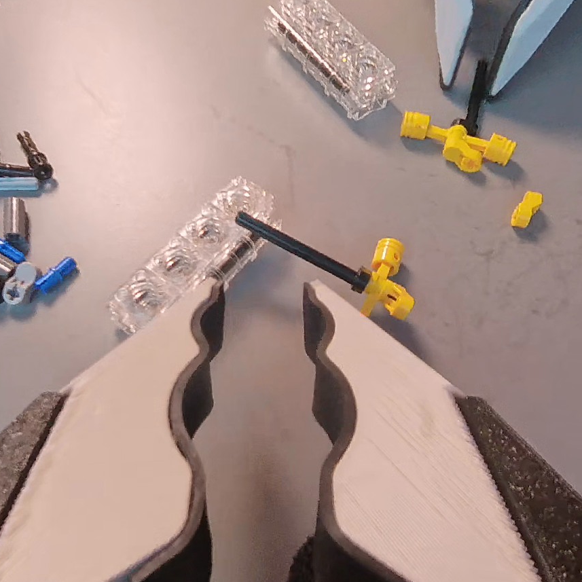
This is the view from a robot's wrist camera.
the surface at (5, 566) distance to camera:
6.3 cm.
farther one between the surface at (32, 581) and the surface at (208, 62):
The surface at (208, 62).
depth to the surface at (405, 156):
23.0 cm.
range to the surface at (333, 189):
21.9 cm.
distant one of the surface at (346, 438), the surface at (441, 314):
The surface at (441, 314).
est. distance the surface at (405, 156) to the surface at (333, 189):
3.5 cm.
